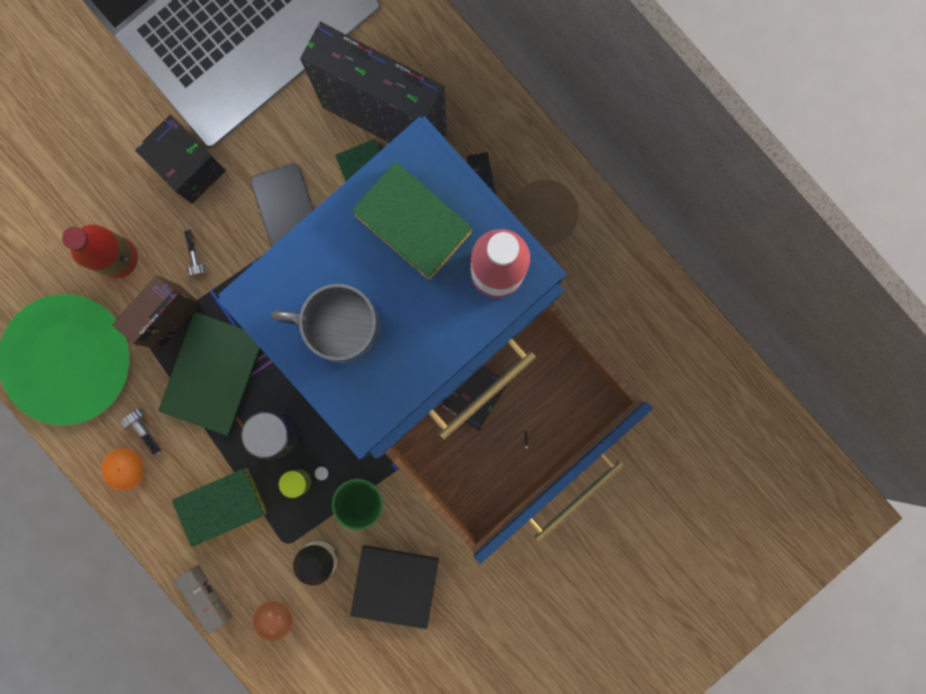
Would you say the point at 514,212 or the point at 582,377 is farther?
the point at 514,212

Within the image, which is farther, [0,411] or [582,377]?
[0,411]

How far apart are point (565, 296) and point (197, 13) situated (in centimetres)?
67.1

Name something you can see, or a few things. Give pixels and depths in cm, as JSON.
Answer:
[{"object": "cup", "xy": [357, 504], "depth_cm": 204.1}, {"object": "coaster", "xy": [546, 211], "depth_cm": 206.1}]

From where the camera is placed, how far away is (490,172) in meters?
2.001

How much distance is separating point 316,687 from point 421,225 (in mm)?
787

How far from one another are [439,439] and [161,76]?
0.674m

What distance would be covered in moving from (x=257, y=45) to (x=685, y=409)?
80.9 centimetres

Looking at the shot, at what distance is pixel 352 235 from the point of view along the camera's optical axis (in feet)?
5.262

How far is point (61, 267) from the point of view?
2061mm

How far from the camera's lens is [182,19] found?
2065mm

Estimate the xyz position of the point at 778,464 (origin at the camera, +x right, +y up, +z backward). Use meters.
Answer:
(0.451, -0.168, -2.049)

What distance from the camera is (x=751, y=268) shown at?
188.8 cm

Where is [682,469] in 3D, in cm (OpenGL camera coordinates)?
(31.4, -17.5, -204.8)

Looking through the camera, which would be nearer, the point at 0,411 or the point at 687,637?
the point at 687,637

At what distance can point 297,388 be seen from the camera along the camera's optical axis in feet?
5.235

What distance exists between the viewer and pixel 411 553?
6.675ft

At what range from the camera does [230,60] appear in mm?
2063
